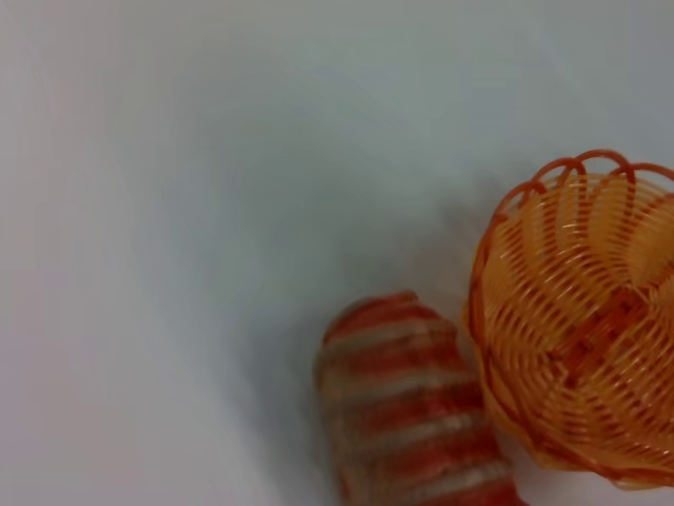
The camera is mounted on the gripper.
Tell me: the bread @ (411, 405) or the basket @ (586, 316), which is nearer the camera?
the bread
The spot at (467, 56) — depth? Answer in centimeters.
36.3 cm
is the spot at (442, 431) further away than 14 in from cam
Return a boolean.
false
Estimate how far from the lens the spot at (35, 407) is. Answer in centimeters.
21.3 cm
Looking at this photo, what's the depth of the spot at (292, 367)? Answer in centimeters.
24.8 cm
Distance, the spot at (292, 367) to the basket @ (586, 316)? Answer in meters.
0.127 m
